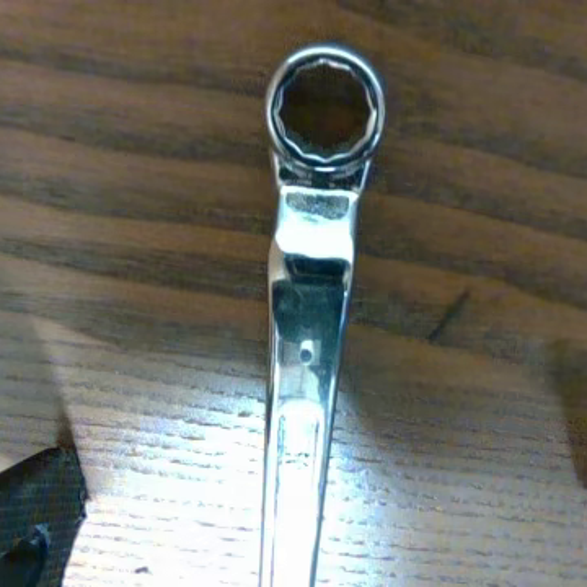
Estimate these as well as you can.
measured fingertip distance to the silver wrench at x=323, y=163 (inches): 2
